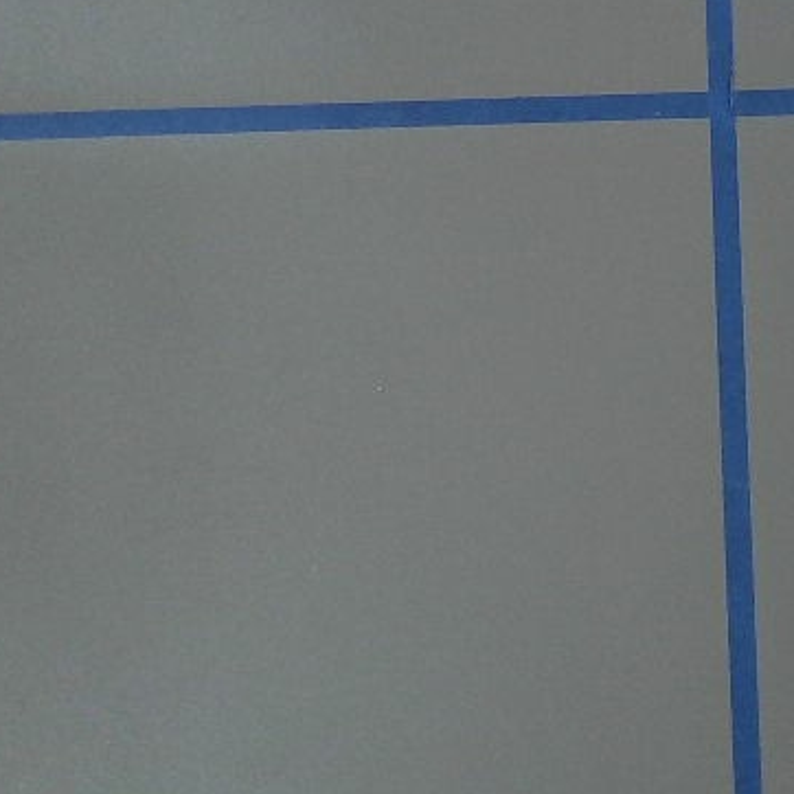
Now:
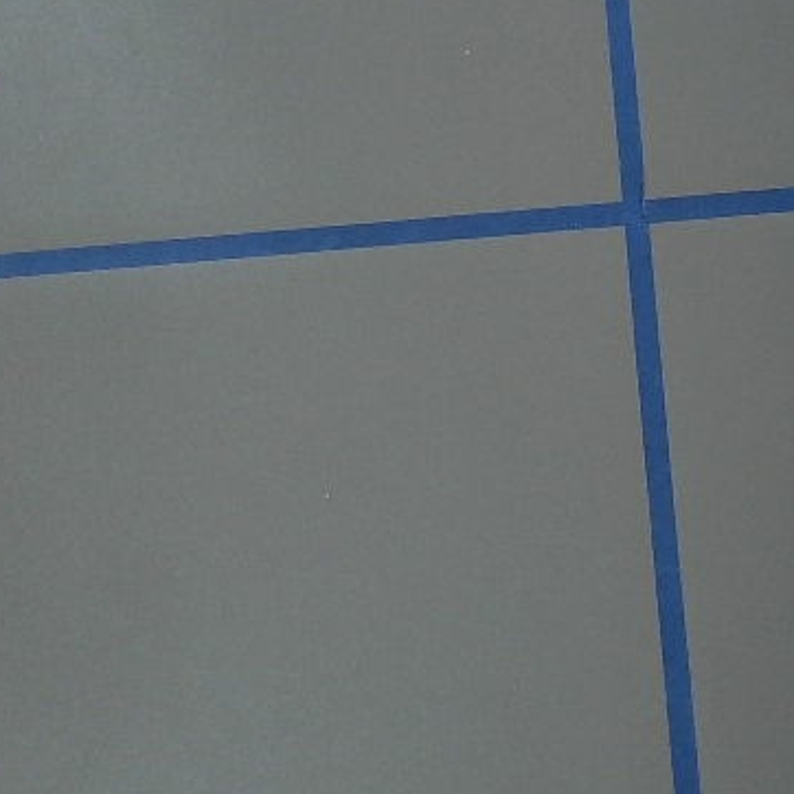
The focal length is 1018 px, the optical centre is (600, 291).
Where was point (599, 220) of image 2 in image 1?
[683, 110]
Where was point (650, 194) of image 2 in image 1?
[738, 84]
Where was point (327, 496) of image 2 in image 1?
[380, 388]
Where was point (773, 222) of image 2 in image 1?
out of view
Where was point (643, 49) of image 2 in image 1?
out of view
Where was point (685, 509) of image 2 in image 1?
[758, 422]
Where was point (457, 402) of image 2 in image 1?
[521, 296]
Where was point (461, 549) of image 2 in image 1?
[519, 451]
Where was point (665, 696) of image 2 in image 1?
[727, 615]
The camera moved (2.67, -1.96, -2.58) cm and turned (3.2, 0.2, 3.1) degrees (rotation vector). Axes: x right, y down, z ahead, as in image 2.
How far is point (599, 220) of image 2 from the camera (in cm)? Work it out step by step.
In image 1: (683, 110)
Lens distortion: small
With the camera's turn undone = (683, 110) rotated by (-3.2, -0.2, -3.1) degrees = (670, 164)
Parallax in x = 670 − 599 = 71 px
Pixels from centre = 670 − 600 = 70 px
Depth = (focal length × move right − pixels from centre × move ahead) / parallax = (1018 × 2.67 − 70 × (-2.58)) / 71 = (2718.06 − (-180.6)) / 71 = 2898.66 / 71 = 40.8 cm
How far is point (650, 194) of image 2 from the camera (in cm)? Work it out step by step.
In image 1: (738, 84)
Lens distortion: small
With the camera's turn undone = (738, 84) rotated by (-3.2, -0.2, -3.1) degrees = (723, 136)
Parallax in x = 723 − 650 = 73 px
Pixels from centre = 723 − 600 = 123 px
Depth = (focal length × move right − pixels from centre × move ahead) / parallax = (1018 × 2.67 − 123 × (-2.58)) / 73 = (2718.06 − (-317.34)) / 73 = 3035.4 / 73 = 41.6 cm
